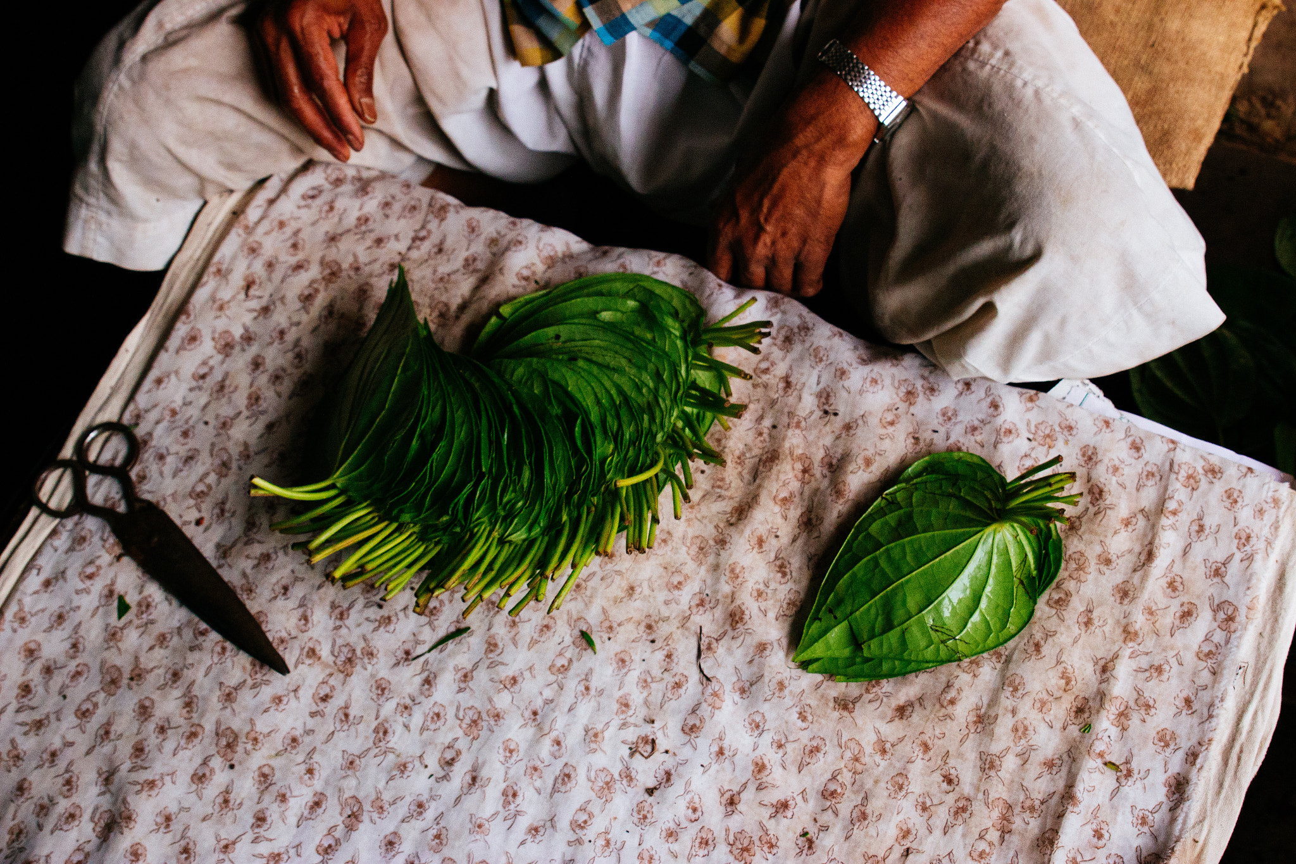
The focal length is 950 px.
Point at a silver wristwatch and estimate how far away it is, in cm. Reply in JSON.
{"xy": [866, 87], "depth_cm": 59.1}
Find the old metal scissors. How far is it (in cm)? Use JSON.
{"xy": [158, 544], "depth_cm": 60.5}
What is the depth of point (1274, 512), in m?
0.605
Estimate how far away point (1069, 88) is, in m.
0.553
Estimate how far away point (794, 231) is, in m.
0.631
